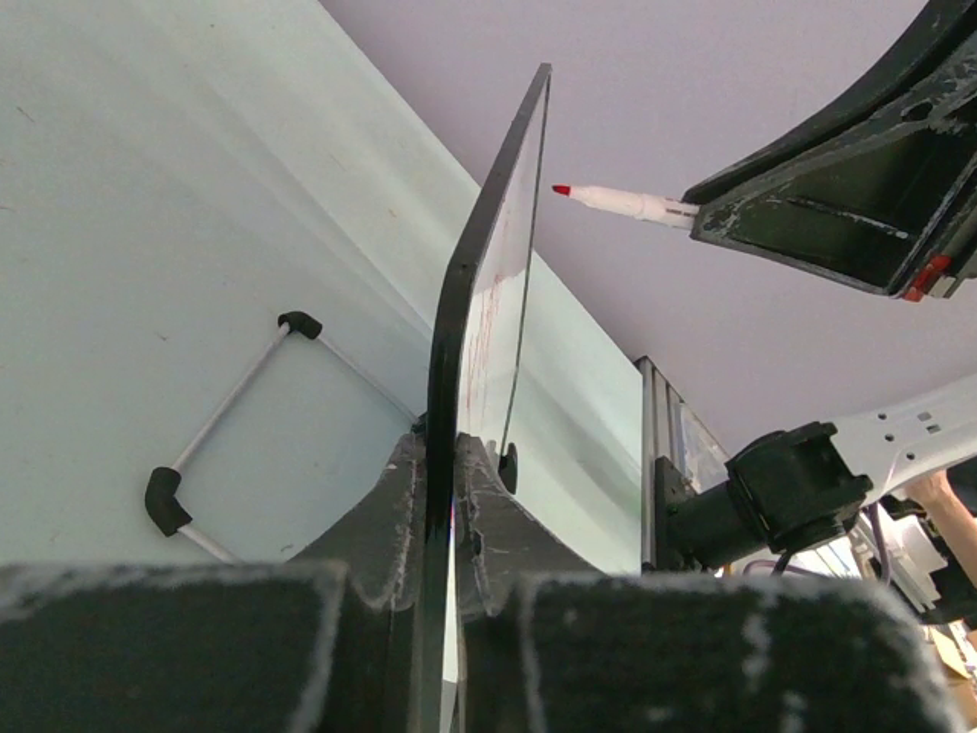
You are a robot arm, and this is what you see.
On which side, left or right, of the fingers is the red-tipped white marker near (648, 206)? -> Right
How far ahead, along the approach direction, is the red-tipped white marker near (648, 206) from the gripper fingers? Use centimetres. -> ~12.8 cm
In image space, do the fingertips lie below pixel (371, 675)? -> No
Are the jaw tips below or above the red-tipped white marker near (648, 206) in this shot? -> Below
